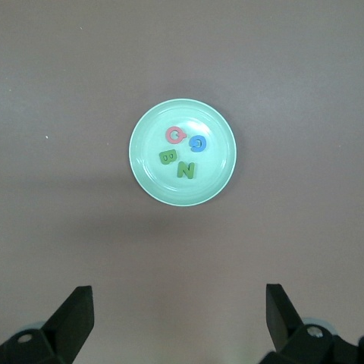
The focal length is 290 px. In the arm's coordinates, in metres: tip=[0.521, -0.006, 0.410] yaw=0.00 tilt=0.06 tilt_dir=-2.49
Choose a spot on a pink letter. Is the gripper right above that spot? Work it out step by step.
Pink letter: at (174, 134)
Going straight down, the gripper lands at: (201, 182)
Error right in the picture ≈ -0.050 m
Error up in the picture ≈ 0.092 m
Picture right, in the arm's axes = (cos(yaw), sin(yaw)) = (cos(0.00), sin(0.00)) = (1.000, 0.000)
Picture up, in the arm's axes = (-sin(yaw), cos(yaw)) = (0.000, 1.000)
Move = error right × picture right + error up × picture up = -0.050 × (1.000, 0.000) + 0.092 × (0.000, 1.000) = (-0.050, 0.092) m
New position = tip + move = (0.521, -0.006) + (-0.050, 0.092) = (0.471, 0.086) m
Distance to move = √((-0.050)² + 0.092²) = 0.105 m
Lined up (within 0.02 m)? 0.105 ≥ 0.02, so no
